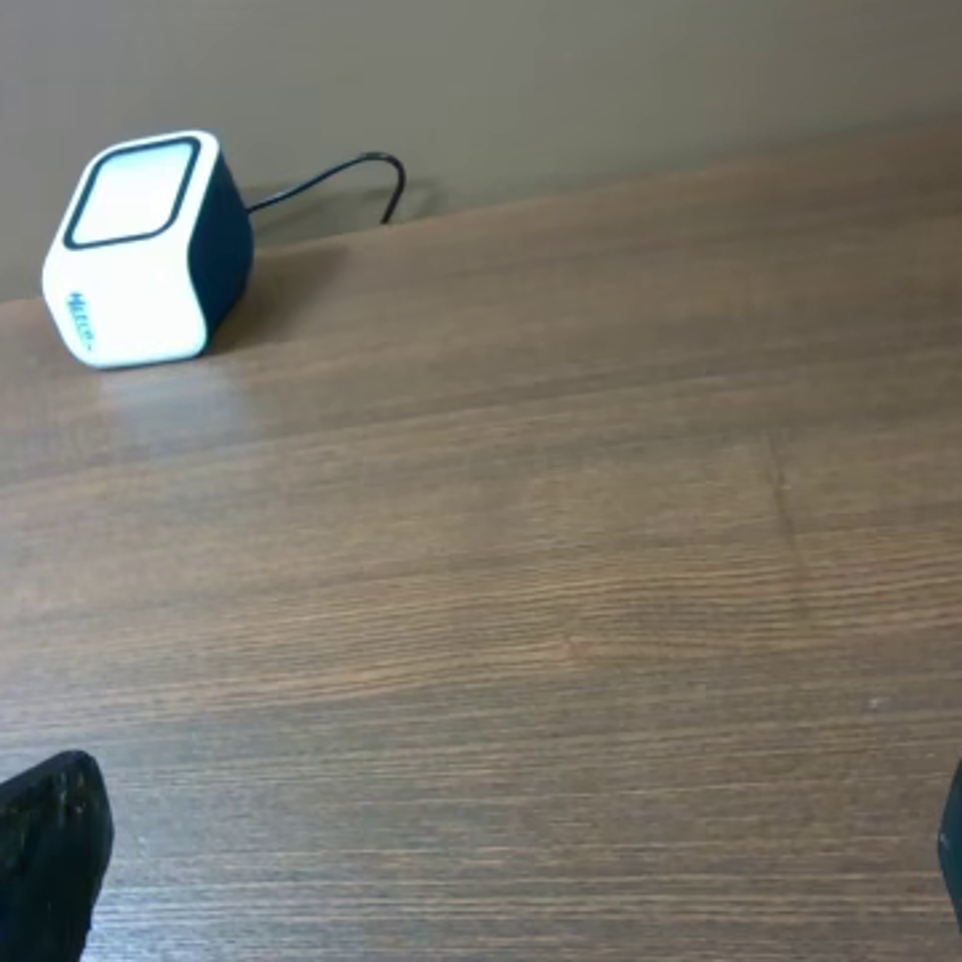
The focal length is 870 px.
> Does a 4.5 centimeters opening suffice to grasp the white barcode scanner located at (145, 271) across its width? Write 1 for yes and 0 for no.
0
